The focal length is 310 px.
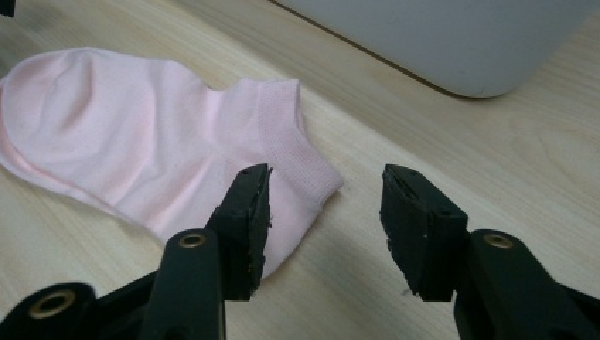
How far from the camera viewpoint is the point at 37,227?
14.2 cm

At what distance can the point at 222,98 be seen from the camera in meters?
0.162

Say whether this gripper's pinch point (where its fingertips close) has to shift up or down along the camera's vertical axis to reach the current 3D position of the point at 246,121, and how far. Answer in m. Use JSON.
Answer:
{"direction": "up", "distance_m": 0.030}

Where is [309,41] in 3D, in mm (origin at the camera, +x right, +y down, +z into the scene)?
(6, -79, 189)

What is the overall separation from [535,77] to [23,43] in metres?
0.318

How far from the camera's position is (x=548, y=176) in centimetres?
14.0

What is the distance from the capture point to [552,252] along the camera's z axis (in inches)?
4.94

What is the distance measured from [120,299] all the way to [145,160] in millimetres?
102

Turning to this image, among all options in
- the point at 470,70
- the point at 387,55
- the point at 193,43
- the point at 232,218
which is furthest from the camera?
the point at 193,43

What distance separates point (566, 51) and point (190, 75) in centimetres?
21.3

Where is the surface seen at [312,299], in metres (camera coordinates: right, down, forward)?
(0.005, 0.052, 0.122)

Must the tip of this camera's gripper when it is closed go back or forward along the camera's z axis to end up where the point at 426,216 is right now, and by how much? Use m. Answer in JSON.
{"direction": "back", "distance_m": 0.042}

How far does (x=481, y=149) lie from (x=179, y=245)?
143 mm

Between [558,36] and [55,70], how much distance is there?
244 mm

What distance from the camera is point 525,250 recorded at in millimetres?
63

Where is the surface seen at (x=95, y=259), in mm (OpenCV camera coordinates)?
(-89, 39, 133)

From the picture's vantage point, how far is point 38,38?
0.675 ft

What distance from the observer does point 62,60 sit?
0.176m

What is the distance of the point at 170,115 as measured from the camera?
161 millimetres

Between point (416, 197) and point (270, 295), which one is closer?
point (416, 197)

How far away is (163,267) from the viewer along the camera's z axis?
6.1 centimetres

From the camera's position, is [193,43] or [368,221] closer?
[368,221]

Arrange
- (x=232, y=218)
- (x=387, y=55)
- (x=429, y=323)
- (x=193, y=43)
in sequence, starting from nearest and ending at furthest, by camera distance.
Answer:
(x=232, y=218) → (x=429, y=323) → (x=387, y=55) → (x=193, y=43)

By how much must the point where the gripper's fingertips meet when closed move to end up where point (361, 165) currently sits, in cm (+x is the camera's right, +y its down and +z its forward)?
(2.1, -0.9, 3.6)

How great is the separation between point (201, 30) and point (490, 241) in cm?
20.1

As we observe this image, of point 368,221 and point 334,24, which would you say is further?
point 334,24

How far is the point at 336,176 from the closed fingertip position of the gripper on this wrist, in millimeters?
27
